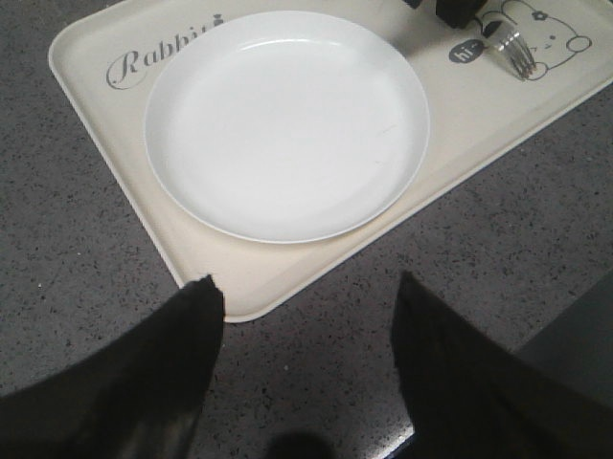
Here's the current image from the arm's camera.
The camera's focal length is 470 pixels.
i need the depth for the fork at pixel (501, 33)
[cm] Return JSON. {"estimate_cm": 33.8}
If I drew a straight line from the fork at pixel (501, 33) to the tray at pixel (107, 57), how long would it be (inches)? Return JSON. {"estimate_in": 11.3}
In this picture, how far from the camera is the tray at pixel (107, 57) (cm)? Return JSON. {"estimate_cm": 35.3}
